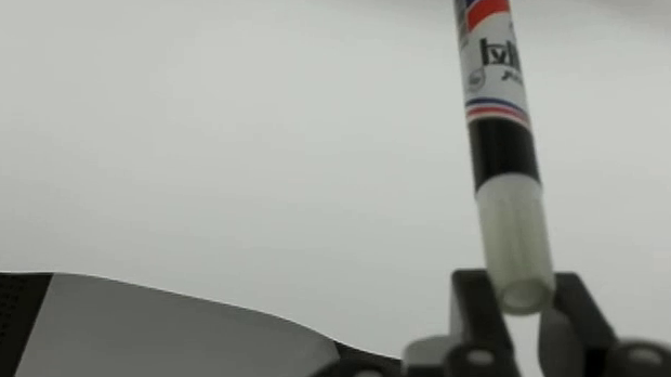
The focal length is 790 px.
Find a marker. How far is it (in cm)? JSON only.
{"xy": [491, 69], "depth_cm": 19.4}
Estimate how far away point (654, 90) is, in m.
0.307
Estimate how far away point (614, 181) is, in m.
0.361
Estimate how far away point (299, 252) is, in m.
0.455
